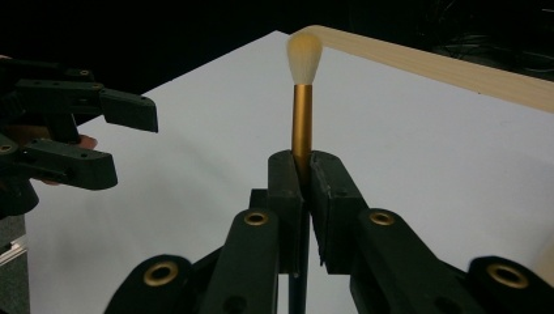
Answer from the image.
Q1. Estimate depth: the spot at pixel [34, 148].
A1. About 0.136 m.

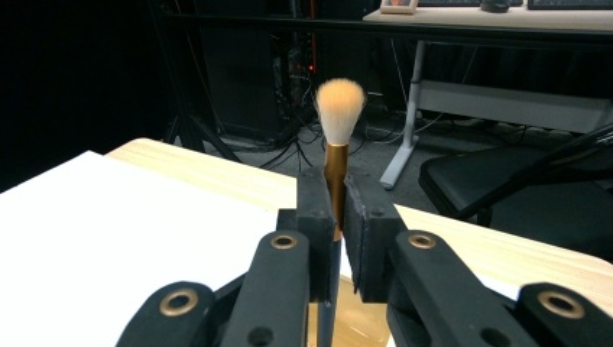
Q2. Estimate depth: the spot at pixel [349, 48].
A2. About 1.832 m.

